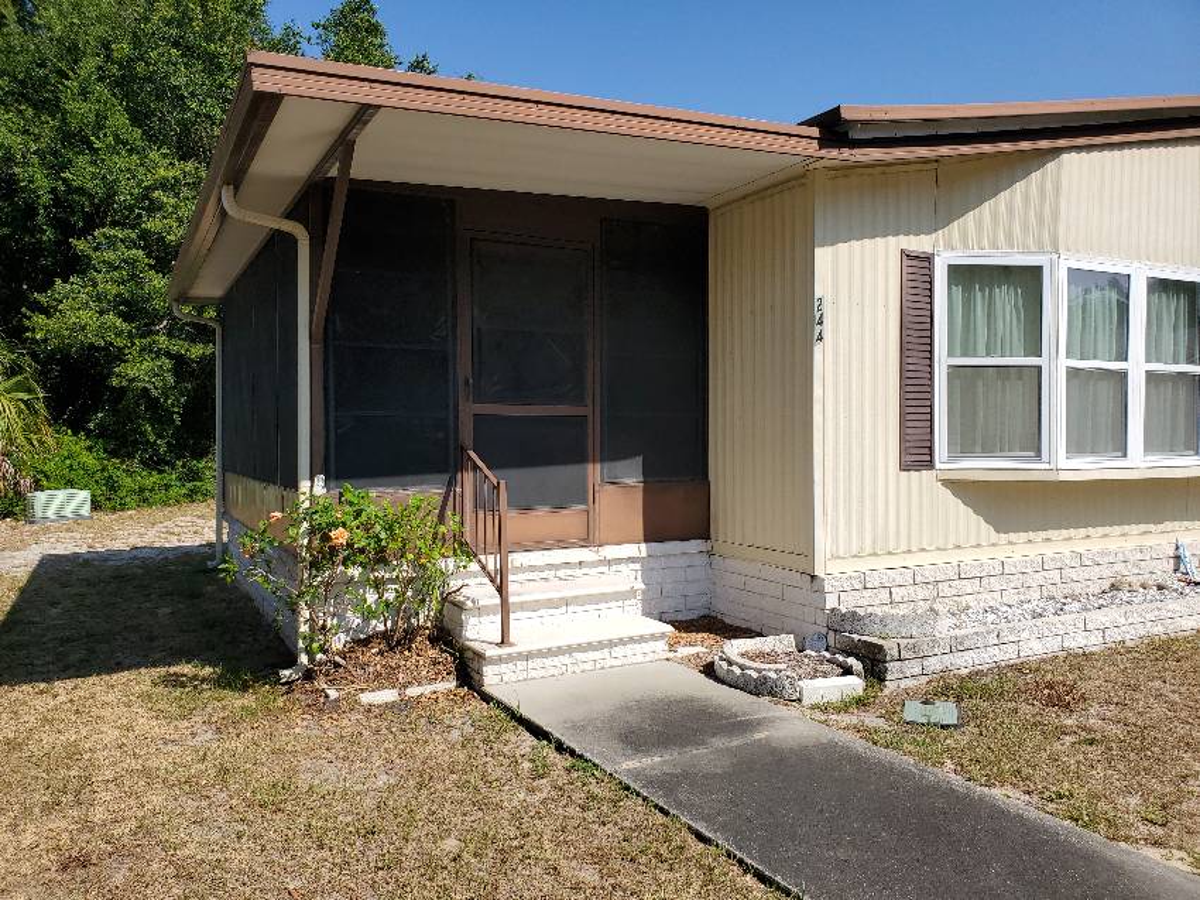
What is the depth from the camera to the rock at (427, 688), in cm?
461.8
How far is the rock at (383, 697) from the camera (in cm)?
445.2
